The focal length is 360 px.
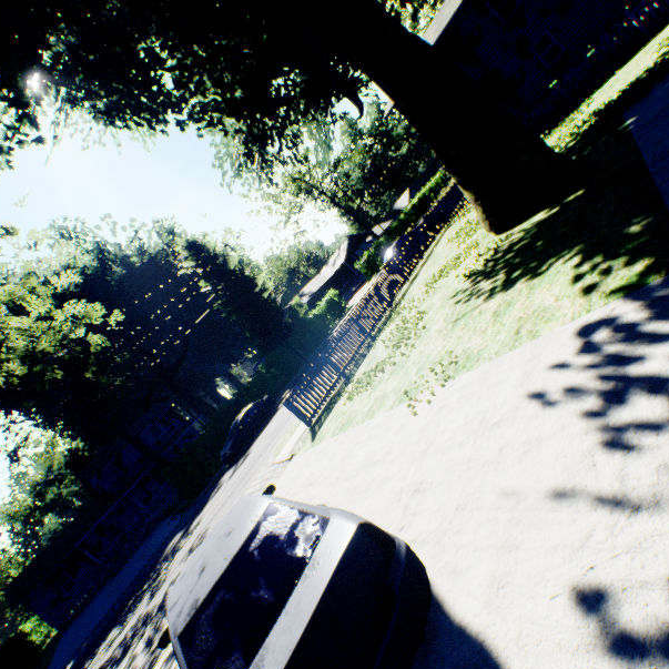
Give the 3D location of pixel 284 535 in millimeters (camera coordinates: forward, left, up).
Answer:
(3224, 451, -1807)

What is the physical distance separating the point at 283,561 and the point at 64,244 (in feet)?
88.4

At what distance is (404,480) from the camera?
502 centimetres

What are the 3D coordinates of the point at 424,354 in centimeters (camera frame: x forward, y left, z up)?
(821, -207, -46)

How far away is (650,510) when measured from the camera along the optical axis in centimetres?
238

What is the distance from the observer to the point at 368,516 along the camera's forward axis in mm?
5089

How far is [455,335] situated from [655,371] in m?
4.42

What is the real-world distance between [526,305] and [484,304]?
5.16 ft

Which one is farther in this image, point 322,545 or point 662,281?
point 662,281

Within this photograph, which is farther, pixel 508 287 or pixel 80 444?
pixel 80 444

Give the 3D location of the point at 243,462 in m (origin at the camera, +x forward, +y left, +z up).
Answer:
(18.79, 4.81, -6.72)

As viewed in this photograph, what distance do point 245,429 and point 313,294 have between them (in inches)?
1263

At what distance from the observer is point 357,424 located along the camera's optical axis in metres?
8.40

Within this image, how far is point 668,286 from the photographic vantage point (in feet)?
12.1

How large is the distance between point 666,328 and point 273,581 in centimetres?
414

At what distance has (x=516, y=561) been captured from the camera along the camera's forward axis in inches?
113

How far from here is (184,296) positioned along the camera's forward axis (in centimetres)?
4968

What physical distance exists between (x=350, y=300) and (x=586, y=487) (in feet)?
160

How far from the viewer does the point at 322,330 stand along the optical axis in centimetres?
3558

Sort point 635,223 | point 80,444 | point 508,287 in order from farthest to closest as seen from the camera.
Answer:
point 80,444
point 508,287
point 635,223

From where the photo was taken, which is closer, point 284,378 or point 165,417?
point 284,378

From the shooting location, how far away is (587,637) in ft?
7.14

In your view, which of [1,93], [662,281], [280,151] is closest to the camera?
[662,281]
